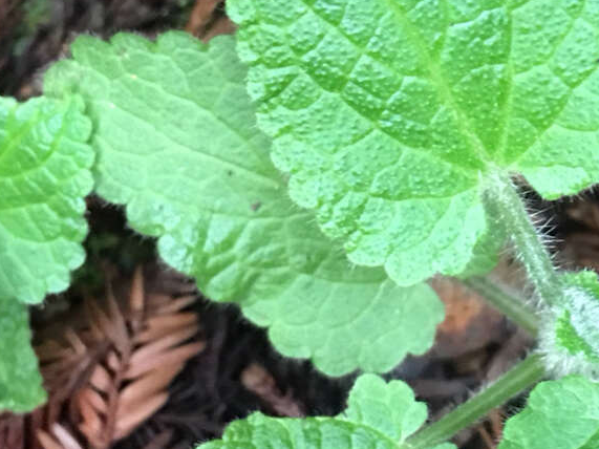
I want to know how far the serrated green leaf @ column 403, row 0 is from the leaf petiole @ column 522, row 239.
Looks like 1.2 inches.
